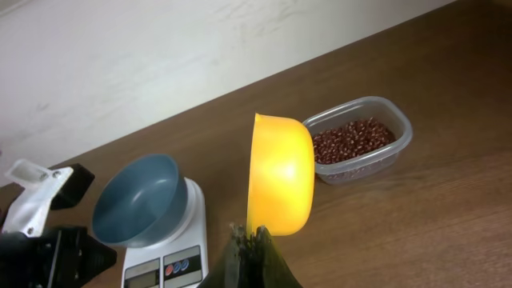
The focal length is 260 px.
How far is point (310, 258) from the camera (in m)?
0.368
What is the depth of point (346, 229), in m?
0.377
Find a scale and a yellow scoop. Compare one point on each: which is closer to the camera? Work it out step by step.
Scale: at (168, 264), depth ≈ 41.7 cm
Yellow scoop: at (282, 174), depth ≈ 10.9 cm
Depths: 10.9 < 41.7
Closer: yellow scoop
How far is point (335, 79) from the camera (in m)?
0.602
